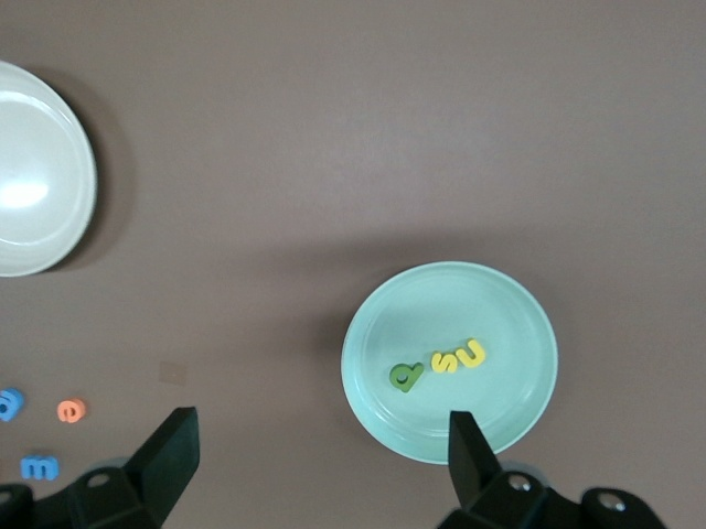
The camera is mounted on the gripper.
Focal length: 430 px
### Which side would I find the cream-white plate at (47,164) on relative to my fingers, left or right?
Left, judging by the image.

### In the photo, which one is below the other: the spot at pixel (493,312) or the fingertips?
The fingertips appear below the spot at pixel (493,312) in the photo.

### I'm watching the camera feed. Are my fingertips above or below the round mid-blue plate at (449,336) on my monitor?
In the picture, the fingertips are below the round mid-blue plate at (449,336).

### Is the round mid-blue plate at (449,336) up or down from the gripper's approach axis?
It's down.

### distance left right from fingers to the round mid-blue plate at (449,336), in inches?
I'd say 4.1 in right.

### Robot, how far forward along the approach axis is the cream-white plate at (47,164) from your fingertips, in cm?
The cream-white plate at (47,164) is 27.3 cm ahead.

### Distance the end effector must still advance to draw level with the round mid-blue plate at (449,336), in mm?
246 mm along the approach axis.

